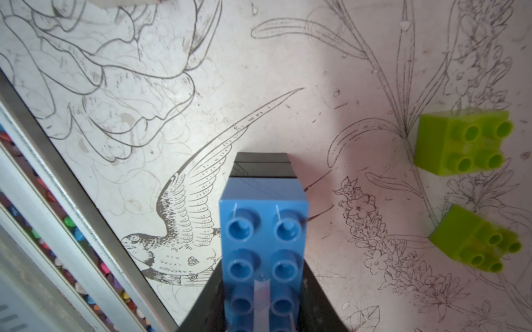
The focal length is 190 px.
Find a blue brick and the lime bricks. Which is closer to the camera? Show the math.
Blue brick: pixel (263, 224), depth ≈ 6.7 cm
Lime bricks: pixel (460, 142), depth ≈ 9.9 cm
Depths: 6.7 < 9.9
Closer: blue brick
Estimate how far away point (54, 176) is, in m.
0.121
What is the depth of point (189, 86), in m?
0.108
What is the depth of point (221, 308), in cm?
7.4
